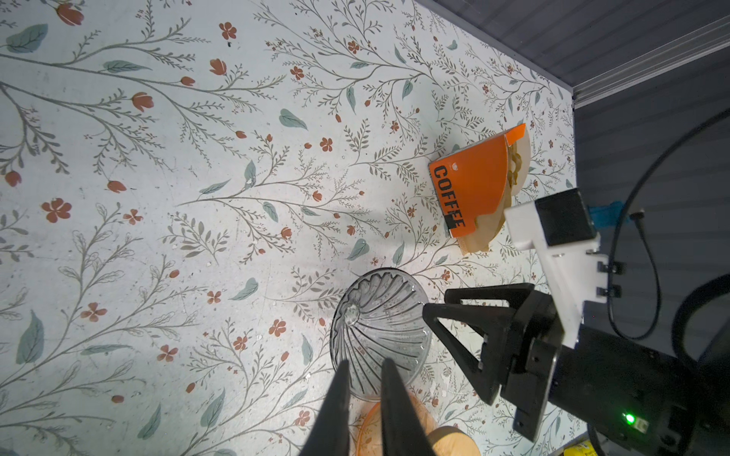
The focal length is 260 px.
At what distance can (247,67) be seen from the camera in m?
0.271

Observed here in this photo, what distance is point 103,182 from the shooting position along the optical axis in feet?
0.699

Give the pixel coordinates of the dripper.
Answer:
(379,315)

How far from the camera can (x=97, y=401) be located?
203mm

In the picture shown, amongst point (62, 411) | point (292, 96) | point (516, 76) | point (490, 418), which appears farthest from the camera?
point (516, 76)

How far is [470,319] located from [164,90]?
328mm

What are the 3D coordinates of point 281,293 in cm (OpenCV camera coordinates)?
(-8.9, 6.5, 27.4)

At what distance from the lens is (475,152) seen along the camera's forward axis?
315mm

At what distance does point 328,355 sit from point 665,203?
71.7cm

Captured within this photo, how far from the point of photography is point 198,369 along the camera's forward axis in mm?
235

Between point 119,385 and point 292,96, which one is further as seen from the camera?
point 292,96

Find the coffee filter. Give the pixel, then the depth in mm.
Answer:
[473,189], 333 mm

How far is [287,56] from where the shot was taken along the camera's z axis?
292 mm

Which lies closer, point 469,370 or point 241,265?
point 469,370

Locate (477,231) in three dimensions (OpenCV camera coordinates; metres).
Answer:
(0.157, 0.004, 0.358)

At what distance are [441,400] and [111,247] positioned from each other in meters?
0.416

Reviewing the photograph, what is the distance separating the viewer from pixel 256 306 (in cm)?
26.2

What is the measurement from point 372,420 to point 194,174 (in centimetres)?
31.1

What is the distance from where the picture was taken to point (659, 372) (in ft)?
0.485
